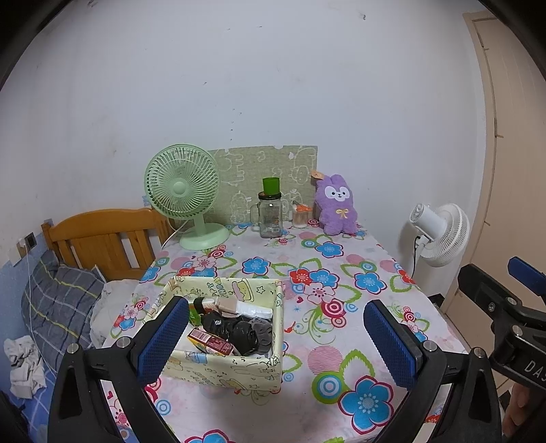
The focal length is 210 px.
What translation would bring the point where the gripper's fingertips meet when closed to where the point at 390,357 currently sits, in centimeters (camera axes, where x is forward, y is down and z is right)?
(-5.9, 1.9, 5.2)

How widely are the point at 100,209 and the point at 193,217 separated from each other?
553 millimetres

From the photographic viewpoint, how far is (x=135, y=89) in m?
0.502

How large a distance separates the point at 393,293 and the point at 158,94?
947 mm

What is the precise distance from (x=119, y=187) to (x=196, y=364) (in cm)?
79.5

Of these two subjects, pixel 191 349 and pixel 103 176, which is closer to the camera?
pixel 191 349

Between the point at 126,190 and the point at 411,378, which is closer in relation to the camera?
the point at 411,378

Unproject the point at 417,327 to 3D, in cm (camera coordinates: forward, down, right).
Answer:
(31.1, 17.3, 27.5)

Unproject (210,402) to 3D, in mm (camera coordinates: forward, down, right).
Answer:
(220, 234, -93)

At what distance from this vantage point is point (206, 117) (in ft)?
1.983

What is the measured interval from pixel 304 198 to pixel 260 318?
0.550 meters

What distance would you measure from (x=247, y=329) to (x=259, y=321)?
0.141ft

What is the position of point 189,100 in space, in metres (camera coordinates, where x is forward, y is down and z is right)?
(0.567, -0.477, -0.297)

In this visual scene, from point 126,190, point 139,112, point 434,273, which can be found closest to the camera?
point 139,112

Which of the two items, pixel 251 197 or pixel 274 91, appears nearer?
pixel 274 91

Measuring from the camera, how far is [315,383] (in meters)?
0.249

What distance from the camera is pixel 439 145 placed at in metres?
0.685

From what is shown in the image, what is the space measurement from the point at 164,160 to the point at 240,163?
0.964 ft

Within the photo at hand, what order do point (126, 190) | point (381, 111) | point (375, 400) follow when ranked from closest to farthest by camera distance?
point (375, 400), point (381, 111), point (126, 190)

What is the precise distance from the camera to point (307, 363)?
284 millimetres

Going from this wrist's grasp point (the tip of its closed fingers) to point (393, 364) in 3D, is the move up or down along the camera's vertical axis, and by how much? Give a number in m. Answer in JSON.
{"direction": "down", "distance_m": 0.020}

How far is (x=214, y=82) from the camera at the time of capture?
547 millimetres

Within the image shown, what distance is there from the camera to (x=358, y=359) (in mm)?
278

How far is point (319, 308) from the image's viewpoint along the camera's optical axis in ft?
1.284

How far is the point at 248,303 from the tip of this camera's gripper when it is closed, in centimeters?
22.1

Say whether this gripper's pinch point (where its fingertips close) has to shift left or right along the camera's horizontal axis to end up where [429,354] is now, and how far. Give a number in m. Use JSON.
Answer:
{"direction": "right", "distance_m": 0.059}

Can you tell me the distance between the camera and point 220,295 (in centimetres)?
34.1
